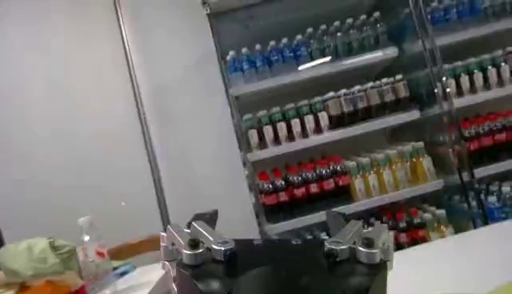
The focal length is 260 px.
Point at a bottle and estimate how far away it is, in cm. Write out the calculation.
Location: (234, 65)
Endpoints: (231, 50), (237, 86)
Size in pixels = √((237 - 231)² + (86 - 50)²) = 36 px
Real size ≈ 18.1 cm
Depth = focal length × real size / size in pixels = 260 × 18.1 / 36 = 130.7 cm
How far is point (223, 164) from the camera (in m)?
1.836
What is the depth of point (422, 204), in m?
1.416
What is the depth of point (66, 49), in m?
1.863
